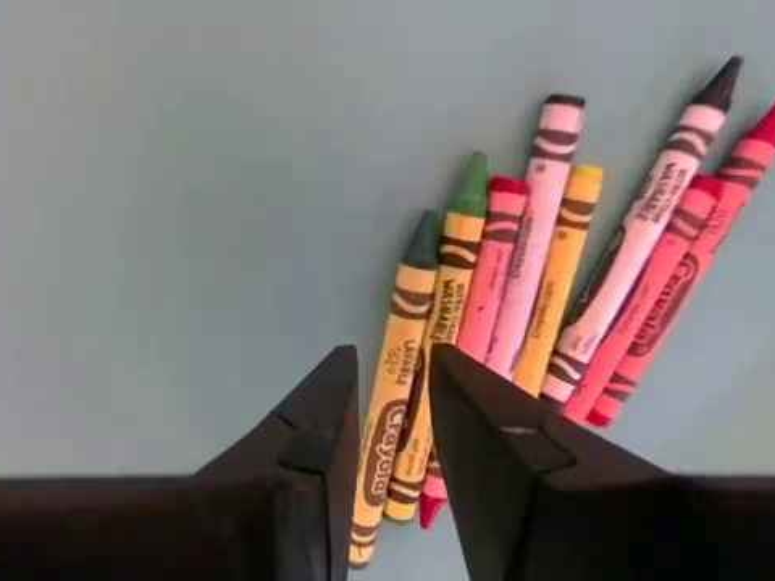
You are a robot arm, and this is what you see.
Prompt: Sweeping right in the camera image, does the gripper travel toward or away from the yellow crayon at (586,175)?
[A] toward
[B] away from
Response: [A] toward

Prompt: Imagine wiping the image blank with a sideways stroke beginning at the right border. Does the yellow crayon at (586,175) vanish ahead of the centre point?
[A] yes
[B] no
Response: [A] yes

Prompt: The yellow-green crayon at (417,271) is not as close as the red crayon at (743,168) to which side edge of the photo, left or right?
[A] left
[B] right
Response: [B] right

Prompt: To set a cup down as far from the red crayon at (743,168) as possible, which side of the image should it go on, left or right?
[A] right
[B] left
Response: [B] left

